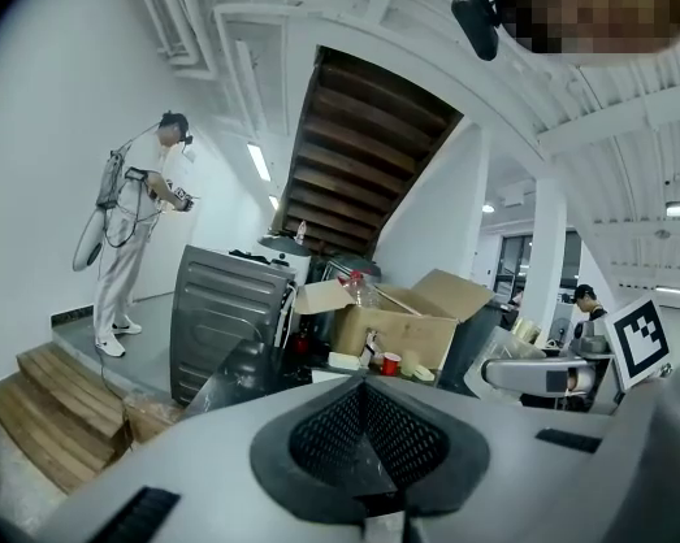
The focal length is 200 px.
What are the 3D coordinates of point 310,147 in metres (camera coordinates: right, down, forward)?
(-0.332, -1.268, 1.844)

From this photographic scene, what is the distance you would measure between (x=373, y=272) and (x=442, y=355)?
1.132m

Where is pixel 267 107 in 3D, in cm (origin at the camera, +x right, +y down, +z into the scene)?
(-91.4, -193.1, 191.4)

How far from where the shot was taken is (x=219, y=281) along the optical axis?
839mm

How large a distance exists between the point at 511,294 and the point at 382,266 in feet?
21.442

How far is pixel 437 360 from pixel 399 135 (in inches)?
72.84

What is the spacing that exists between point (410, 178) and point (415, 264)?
37.90 inches

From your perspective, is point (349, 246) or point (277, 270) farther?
point (349, 246)

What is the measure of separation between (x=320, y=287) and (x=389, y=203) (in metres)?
1.616

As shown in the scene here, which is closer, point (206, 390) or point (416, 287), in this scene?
point (206, 390)

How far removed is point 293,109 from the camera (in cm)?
174.8

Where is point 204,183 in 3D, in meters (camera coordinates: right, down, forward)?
(-1.997, -1.273, 2.522)

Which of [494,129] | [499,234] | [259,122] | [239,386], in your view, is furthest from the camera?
[499,234]

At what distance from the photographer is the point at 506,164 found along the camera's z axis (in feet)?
9.276

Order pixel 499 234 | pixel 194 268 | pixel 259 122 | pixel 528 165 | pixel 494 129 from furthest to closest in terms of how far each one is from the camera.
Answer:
pixel 499 234 → pixel 259 122 → pixel 528 165 → pixel 494 129 → pixel 194 268

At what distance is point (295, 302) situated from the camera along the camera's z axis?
914 millimetres

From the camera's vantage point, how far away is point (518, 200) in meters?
3.936

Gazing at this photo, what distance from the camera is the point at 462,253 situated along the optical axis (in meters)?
1.166

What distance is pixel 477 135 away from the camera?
1.208 metres

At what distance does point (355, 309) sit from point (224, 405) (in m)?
0.590

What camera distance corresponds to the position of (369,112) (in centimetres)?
145.3

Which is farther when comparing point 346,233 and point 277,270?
point 346,233

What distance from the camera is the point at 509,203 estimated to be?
13.839 ft
